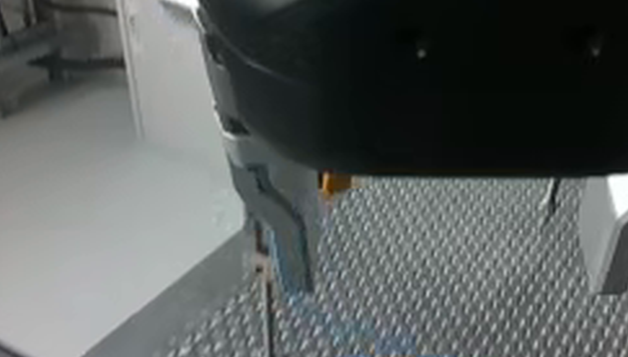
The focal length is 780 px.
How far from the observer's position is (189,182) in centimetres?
211.7

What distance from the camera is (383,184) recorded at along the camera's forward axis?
87.6cm

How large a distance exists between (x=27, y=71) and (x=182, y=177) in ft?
2.27

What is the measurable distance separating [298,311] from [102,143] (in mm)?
1682

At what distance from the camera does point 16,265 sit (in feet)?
6.02

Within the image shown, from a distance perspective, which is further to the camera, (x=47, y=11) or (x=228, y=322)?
(x=47, y=11)

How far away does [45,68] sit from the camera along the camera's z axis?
2491mm

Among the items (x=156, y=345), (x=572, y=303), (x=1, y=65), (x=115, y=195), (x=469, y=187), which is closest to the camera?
(x=156, y=345)

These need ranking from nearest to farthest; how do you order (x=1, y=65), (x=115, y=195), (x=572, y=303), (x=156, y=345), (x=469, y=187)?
(x=156, y=345), (x=572, y=303), (x=469, y=187), (x=115, y=195), (x=1, y=65)

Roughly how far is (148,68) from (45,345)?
764 mm

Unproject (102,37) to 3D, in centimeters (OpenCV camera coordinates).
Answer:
(-62.7, -41.7, 246.0)

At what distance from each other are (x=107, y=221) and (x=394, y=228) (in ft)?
4.26

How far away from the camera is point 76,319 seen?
5.574 ft

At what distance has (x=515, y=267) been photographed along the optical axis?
75.8cm

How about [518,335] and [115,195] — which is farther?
[115,195]

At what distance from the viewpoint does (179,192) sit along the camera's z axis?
2.08 metres

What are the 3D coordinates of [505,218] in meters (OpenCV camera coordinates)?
(0.205, 0.043, 0.827)

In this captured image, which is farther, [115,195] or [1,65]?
[1,65]

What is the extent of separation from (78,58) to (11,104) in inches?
9.73

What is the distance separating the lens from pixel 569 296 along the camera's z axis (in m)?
0.72

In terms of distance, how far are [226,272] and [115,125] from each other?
5.566ft

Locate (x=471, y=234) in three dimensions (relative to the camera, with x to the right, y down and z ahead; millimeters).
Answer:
(163, 57, 803)

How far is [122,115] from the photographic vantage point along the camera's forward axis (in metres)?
2.40
